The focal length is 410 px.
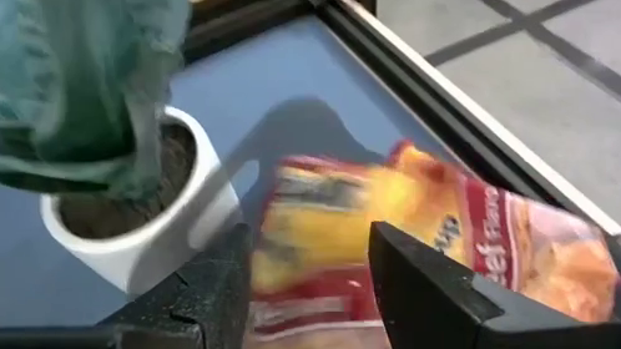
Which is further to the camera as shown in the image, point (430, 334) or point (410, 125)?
point (410, 125)

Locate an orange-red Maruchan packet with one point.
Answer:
[297,252]

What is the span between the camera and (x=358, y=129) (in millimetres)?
303

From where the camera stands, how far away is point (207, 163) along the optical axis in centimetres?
20.9

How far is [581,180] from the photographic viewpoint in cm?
115.5

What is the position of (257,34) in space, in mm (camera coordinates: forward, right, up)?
(390, -51, 133)

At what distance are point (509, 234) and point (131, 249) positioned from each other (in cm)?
16.2

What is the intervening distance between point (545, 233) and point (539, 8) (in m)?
1.744

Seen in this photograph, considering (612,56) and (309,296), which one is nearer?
(309,296)

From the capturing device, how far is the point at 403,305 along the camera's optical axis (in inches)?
3.38

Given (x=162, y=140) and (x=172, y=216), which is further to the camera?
(x=162, y=140)

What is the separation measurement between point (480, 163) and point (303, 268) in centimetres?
15.8

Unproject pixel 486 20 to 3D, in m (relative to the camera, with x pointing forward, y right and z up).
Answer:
(1.580, 0.656, 0.575)

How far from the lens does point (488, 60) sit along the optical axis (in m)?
1.469

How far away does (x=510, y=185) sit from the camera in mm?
247

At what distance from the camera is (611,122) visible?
1256 mm

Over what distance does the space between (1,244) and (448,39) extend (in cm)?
155.3

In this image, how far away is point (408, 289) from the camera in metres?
0.083

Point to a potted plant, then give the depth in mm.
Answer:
[136,219], 197 mm
